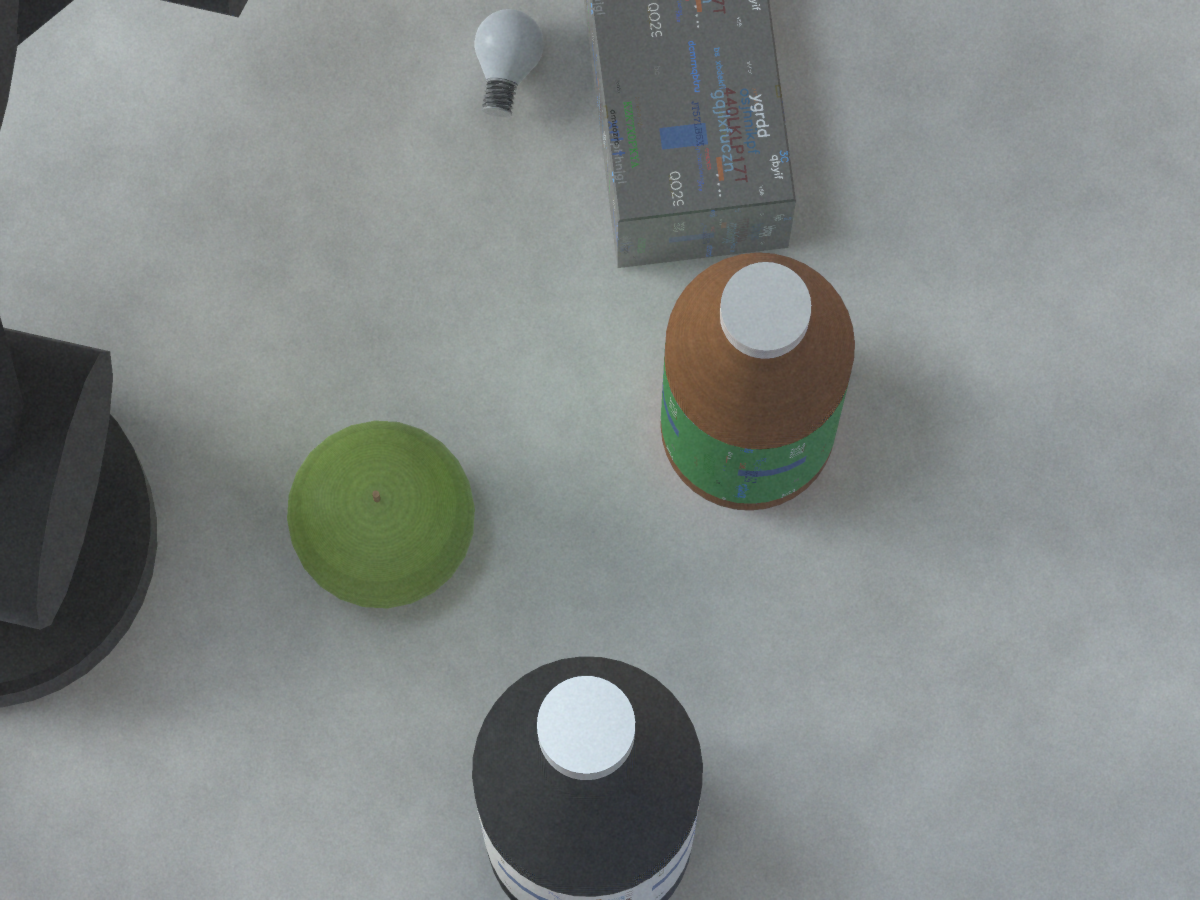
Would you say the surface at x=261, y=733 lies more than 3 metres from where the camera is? no
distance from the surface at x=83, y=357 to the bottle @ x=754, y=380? 0.23 metres
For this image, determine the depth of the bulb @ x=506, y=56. 1.79 metres
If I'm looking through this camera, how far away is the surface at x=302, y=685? 1.77 metres
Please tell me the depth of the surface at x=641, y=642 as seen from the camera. 1.77 metres
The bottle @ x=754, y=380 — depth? 1.62 metres
